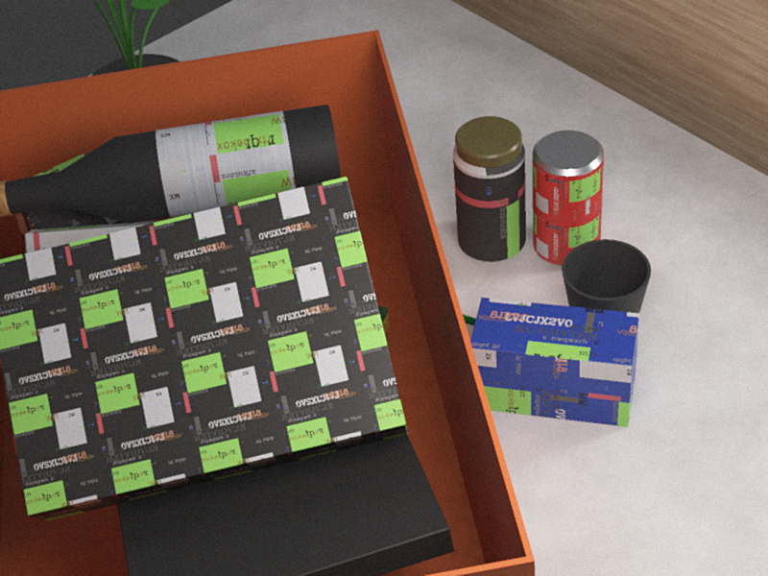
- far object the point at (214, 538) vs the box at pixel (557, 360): box at pixel (557, 360)
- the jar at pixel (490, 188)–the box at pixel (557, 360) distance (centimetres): 21
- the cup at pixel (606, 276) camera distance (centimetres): 135
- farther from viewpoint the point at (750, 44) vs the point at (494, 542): point at (750, 44)
